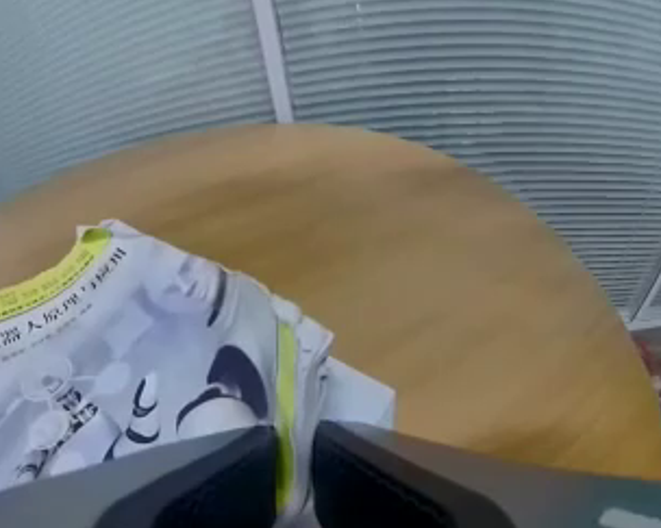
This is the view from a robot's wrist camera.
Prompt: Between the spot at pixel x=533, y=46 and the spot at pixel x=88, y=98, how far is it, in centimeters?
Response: Approximately 98.8 centimetres

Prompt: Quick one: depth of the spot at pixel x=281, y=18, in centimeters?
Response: Approximately 53.6 centimetres

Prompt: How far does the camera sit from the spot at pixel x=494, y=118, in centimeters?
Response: Approximately 63.0 centimetres

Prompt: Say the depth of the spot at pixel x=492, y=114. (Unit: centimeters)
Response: Approximately 62.5 centimetres

